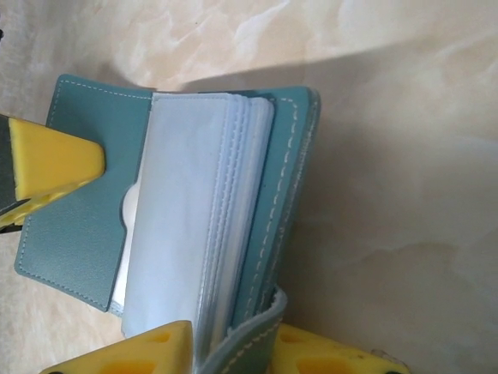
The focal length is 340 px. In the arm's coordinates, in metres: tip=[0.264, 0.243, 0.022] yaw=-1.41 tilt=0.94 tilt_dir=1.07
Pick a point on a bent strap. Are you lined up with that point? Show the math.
Bent strap: pixel (245, 352)
Where the gripper would land if it went straight down: (226, 337)
Error right in the picture ≈ 0.022 m
Error up in the picture ≈ 0.005 m, after correcting for the viewing angle (in raw pixels, the point is below the landing spot)
Picture right, in the arm's axes = (cos(yaw), sin(yaw)) = (cos(-1.41), sin(-1.41)) = (0.160, -0.987)
Picture up, in the arm's axes = (-sin(yaw), cos(yaw)) = (0.987, 0.160)
Move = error right × picture right + error up × picture up = 0.022 × (0.160, -0.987) + 0.005 × (0.987, 0.160) = (0.008, -0.021) m
New position = tip + move = (0.264, 0.243) + (0.008, -0.021) = (0.272, 0.222) m
Length of the move = √(0.008² + (-0.021)²) = 0.022 m
Lined up (within 0.02 m)? 0.022 ≥ 0.02, so no
